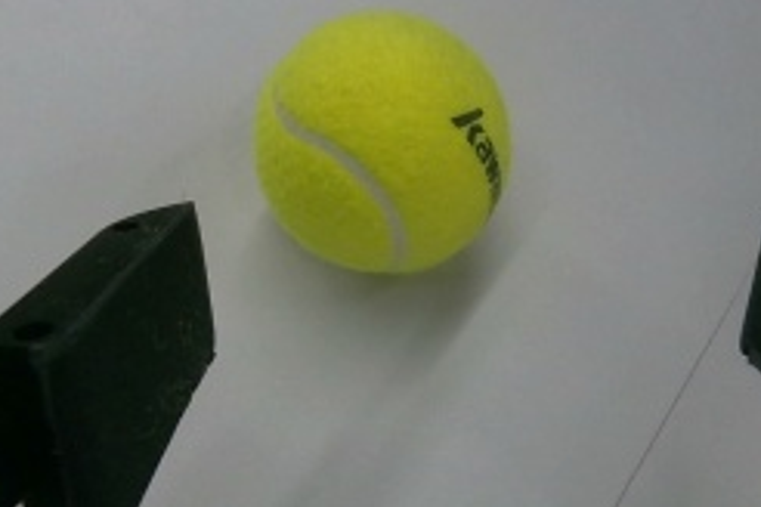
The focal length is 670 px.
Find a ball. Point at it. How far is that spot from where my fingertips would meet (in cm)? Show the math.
Where the fingertips would meet: at (465, 271), depth ≈ 10.8 cm
Ball: at (382, 143), depth ≈ 14.6 cm
Ahead = object depth − fingertip depth = 14.6 − 10.8 = 3.8 cm
Right of the fingertips ≈ -1.6 cm
Down from the fingertips ≈ -2.9 cm
Straight-line distance = √(ahead² + right² + down²) = √(3.8² + (-1.6)² + (-2.9)²) = 5.0 cm
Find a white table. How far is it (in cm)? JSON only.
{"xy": [644, 54], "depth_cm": 26.2}
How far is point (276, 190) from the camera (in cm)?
16.0
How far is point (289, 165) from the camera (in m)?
0.154
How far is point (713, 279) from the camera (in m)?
0.214
